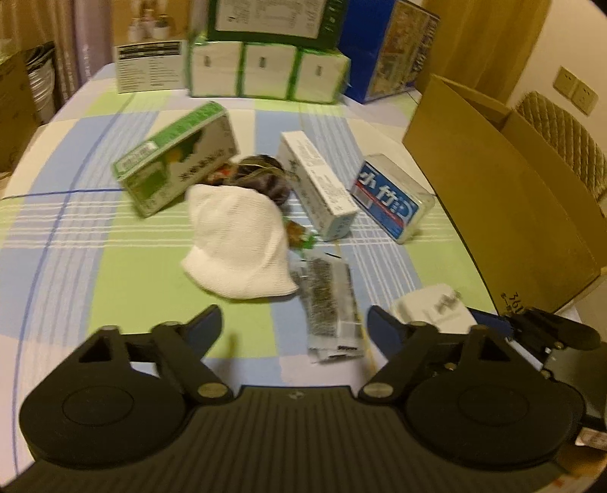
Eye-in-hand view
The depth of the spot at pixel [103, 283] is 193 millimetres.
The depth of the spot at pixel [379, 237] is 282 millimetres.
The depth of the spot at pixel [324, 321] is 182 millimetres.
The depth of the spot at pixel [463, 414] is 45 millimetres.
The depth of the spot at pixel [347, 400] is 57 millimetres.
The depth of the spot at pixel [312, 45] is 362 millimetres.
